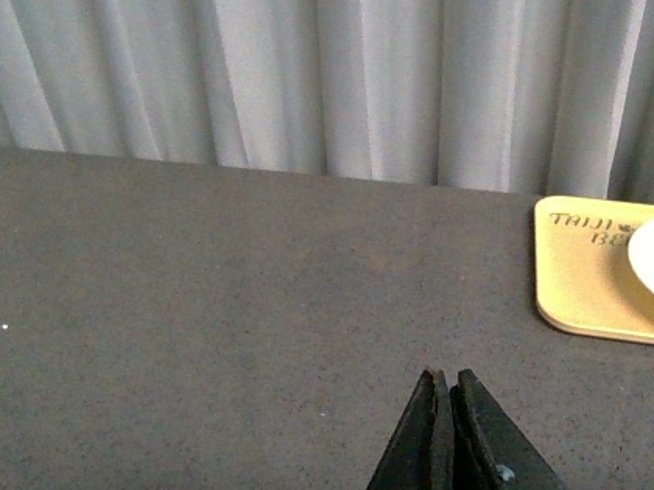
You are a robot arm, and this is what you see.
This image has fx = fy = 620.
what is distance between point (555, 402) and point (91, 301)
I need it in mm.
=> 382 mm
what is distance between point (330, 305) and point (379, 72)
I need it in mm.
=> 271 mm
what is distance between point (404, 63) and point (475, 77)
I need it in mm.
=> 80 mm
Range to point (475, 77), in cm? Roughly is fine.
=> 63 cm
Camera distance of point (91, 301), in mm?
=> 542 mm
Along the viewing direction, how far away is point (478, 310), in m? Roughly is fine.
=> 0.51 m
